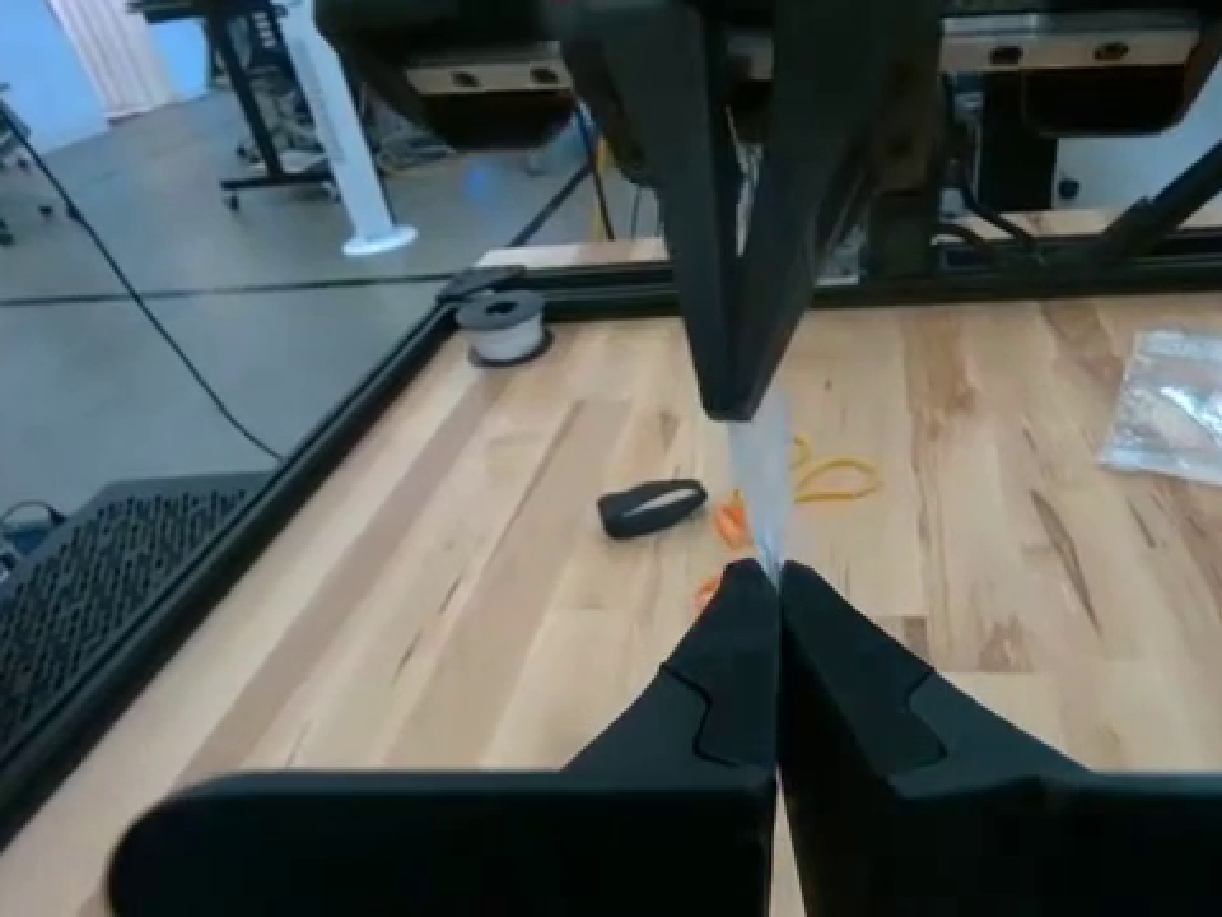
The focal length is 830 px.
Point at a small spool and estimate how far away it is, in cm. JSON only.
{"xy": [502, 319], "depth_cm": 62.3}
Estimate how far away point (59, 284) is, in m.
3.577
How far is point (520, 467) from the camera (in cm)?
50.3
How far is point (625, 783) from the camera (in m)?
0.035
